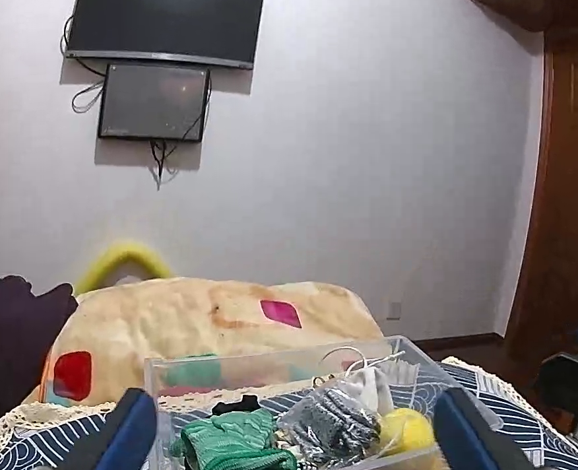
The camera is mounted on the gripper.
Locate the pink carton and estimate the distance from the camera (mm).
I can't spot any pink carton.
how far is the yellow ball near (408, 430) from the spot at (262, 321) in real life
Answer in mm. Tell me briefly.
Somewhere around 572 mm.
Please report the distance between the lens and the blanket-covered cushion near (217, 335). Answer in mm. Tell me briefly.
It's about 737 mm away.
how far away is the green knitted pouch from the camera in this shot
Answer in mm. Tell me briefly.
Around 202 mm.
